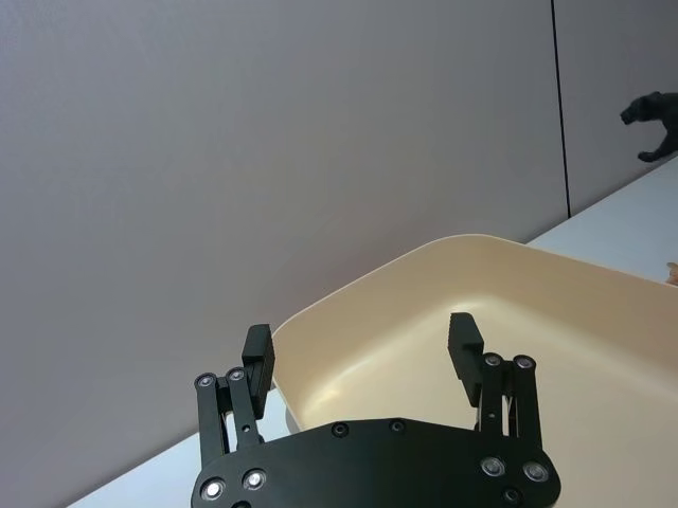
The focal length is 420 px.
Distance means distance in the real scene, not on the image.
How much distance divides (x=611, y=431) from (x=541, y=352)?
84 millimetres

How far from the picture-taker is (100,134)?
0.289 metres

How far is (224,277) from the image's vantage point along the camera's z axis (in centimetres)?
36.0

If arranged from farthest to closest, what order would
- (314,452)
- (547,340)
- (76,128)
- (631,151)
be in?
1. (631,151)
2. (547,340)
3. (76,128)
4. (314,452)

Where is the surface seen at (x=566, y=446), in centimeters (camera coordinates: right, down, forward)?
(15.3, 12.8, 27.7)

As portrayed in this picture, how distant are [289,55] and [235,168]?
0.102 meters

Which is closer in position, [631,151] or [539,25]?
[539,25]

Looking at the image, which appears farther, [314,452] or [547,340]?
[547,340]

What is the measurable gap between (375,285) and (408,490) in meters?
0.293

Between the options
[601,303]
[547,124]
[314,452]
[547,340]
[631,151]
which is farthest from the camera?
[631,151]

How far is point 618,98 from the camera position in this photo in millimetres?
570

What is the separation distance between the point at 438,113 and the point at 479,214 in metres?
0.134

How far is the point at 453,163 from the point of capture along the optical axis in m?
0.451

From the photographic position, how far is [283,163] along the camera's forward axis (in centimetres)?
35.8

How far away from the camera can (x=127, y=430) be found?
1.165ft

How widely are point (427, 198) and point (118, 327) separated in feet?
1.041

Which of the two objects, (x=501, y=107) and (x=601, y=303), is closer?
(x=601, y=303)

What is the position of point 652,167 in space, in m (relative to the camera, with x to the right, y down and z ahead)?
(0.502, -0.141, 0.659)

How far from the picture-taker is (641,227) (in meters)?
0.514

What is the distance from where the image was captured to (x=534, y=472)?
10.5cm

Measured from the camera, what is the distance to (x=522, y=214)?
0.529 m

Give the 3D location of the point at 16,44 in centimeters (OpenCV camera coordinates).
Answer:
(-19.9, -13.1, 25.6)

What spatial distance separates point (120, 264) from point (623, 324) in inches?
15.07
